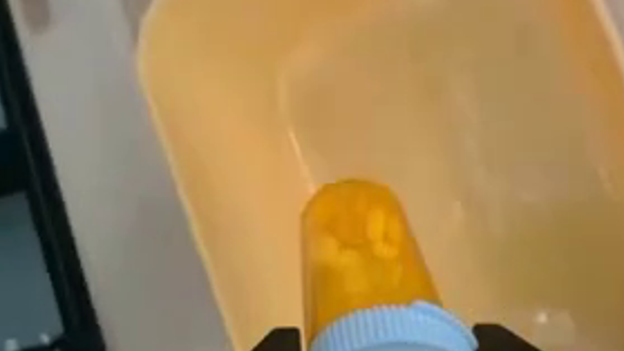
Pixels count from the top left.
Prompt: How far from the camera would you say the spot at pixel (193, 72) is?
Response: It's about 25.7 centimeters away.

Prompt: distance the spot at pixel (166, 99) and the spot at pixel (502, 264)
Response: Roughly 13.5 centimeters in a straight line.

Prompt: How far away does the spot at pixel (166, 99) sit from the point where this was shot?
Response: Looks like 24.6 centimeters.

Prompt: Which sits in front relative to the camera, the spot at pixel (618, 88) or the spot at pixel (502, 264)?
Response: The spot at pixel (618, 88) is nearer the lens.

